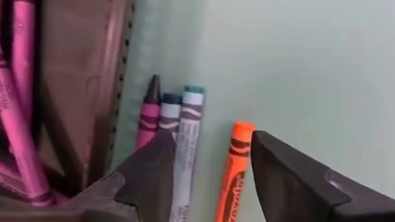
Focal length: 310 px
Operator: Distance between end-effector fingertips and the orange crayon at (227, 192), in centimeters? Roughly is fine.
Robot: 3cm.
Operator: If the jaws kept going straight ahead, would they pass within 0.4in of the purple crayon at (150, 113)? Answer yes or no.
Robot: No.
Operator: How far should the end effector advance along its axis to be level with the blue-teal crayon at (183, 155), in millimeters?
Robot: 17mm.
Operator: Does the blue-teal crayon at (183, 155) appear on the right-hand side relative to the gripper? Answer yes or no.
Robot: No.
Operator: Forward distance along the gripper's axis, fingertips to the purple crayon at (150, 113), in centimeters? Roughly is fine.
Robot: 2cm.
